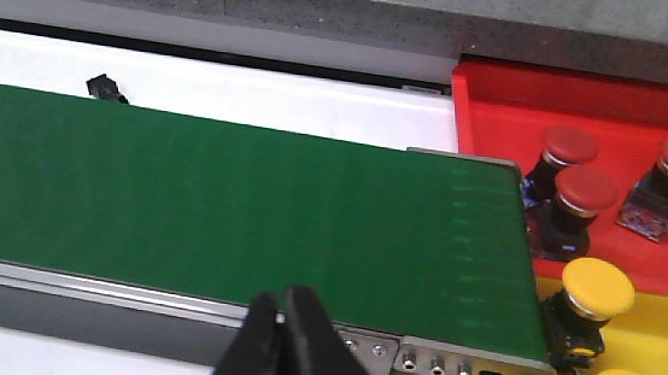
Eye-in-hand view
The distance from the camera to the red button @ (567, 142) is 42.1 centimeters.
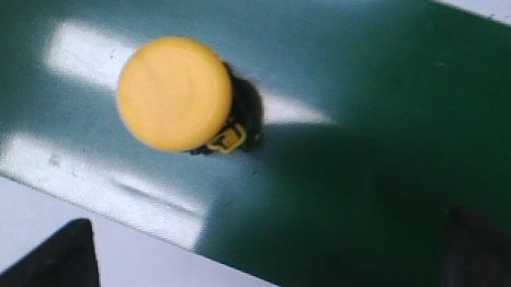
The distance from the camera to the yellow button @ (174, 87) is 12.1 centimeters.
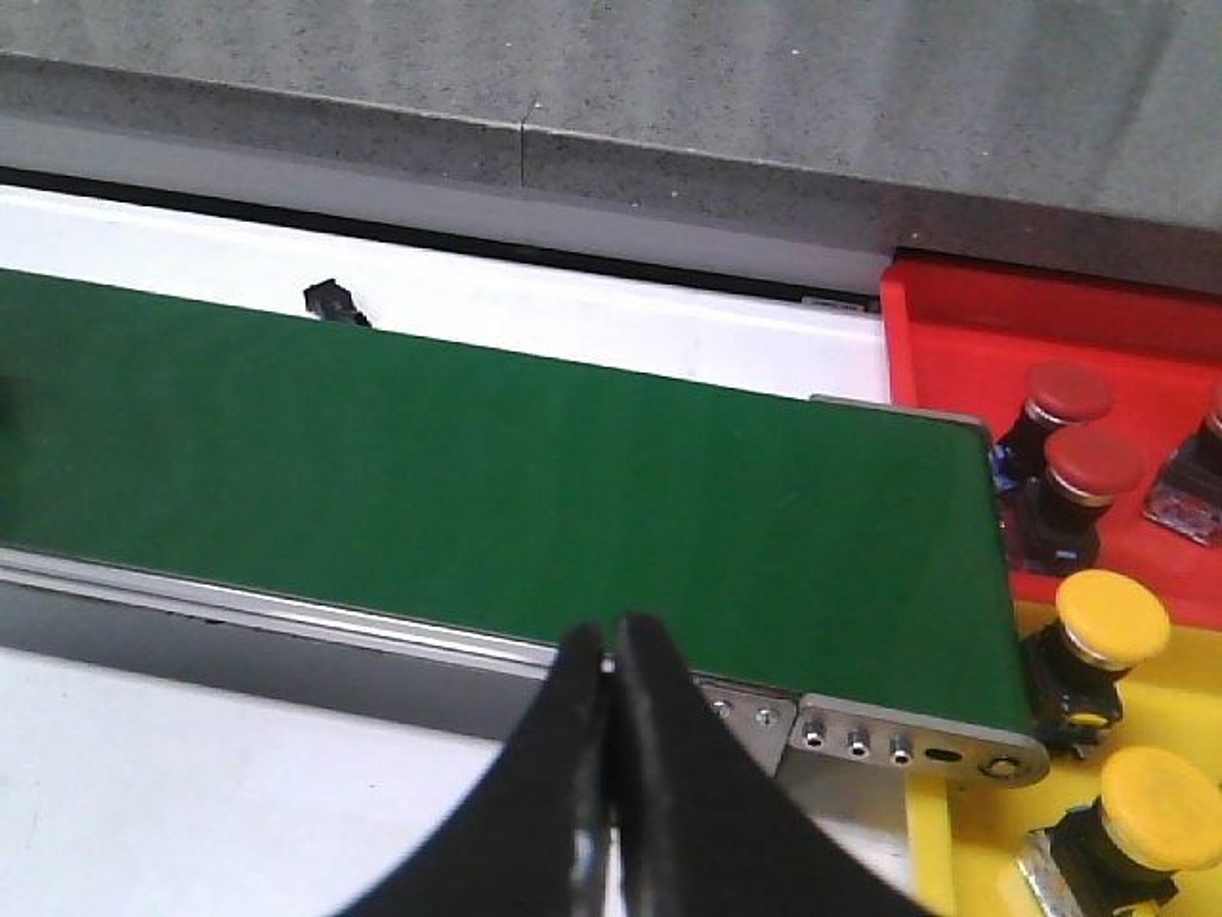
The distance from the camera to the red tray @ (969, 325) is 57.1 centimeters.
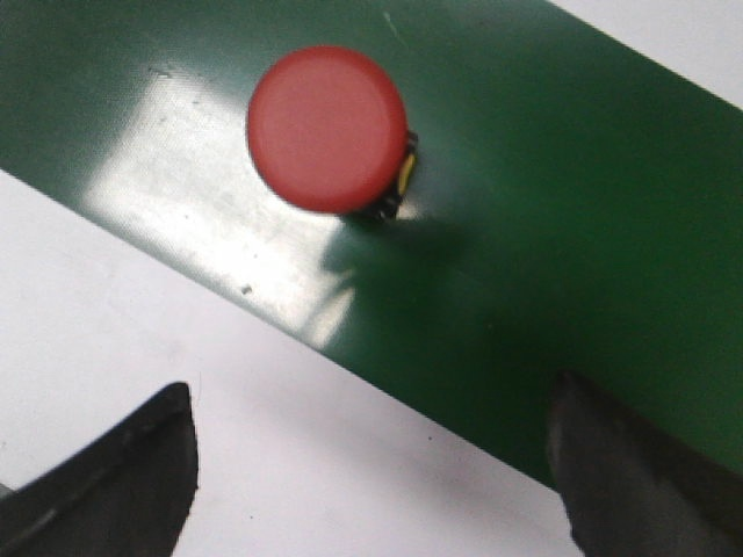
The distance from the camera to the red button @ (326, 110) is 9.8 centimeters.
